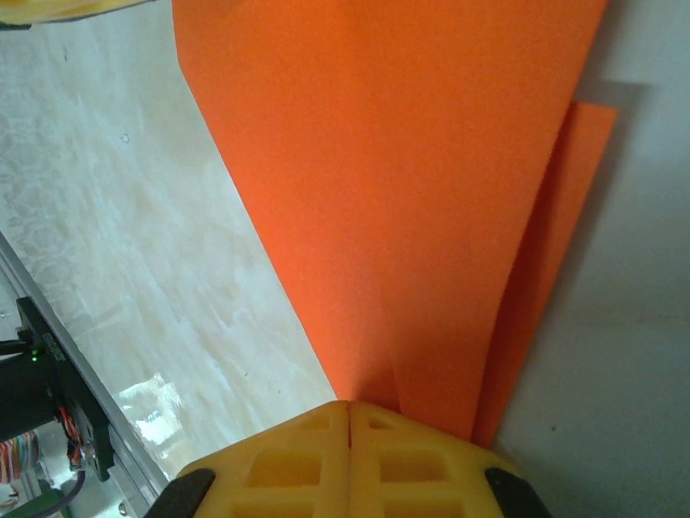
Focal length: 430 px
Give the range difference of the point at (112,482) relative to the point at (689,286). Answer in millimeters. Roughly is fine. Digits only.
=> 270
Camera-to-point at (429,305) range (millimeters)? Roughly is fine. Digits only.
=> 76
How far is the point at (429,305) away from the paper near (410,173) (millimeters)? Roughly is fine. Digits only.
=> 23
Depth of the paper near (410,173) from the viewer (millimeters)? Roughly is fine. Digits only.
=> 71
If I'm looking through this camera, how far away is the point at (535,321) (millimeters)? Roughly is fine. Digits only.
=> 63
